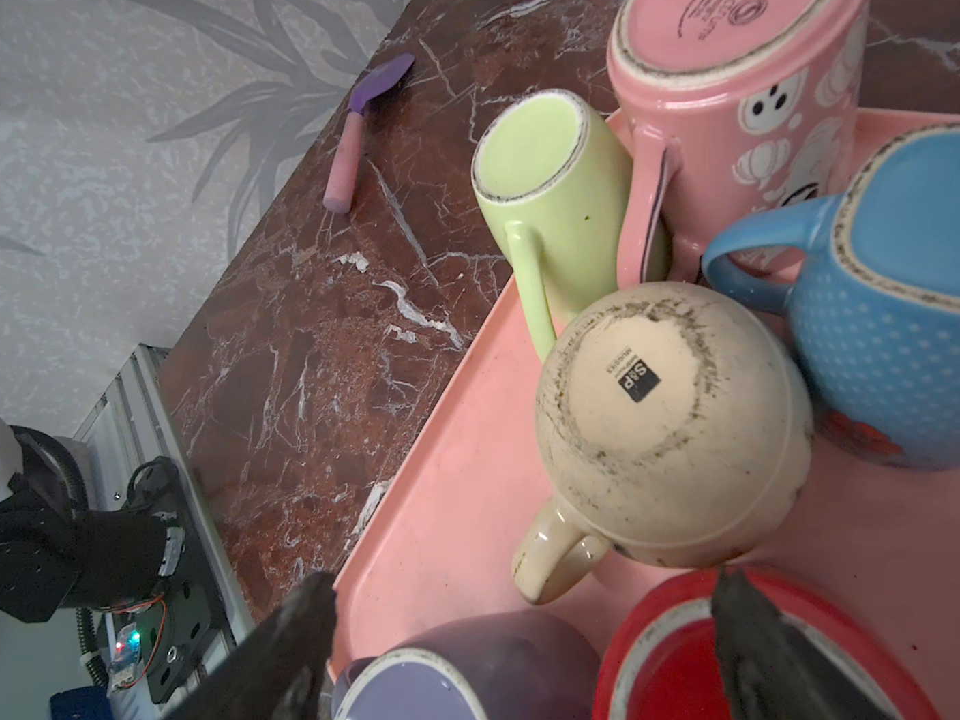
Operator: If the robot turns its camera a little to the left, does the cream mug at [673, 408] move toward the middle of the view?
Robot: No.
Operator: Suppose a camera move to centre the cream mug at [673, 408] is too large. Which side of centre will the cream mug at [673, 408] end up on, left or right?
Robot: Left.
Operator: Which of the green mug at [551, 164] or the cream mug at [673, 408] sits with a smaller gap to the image's lower border?
Robot: The cream mug.
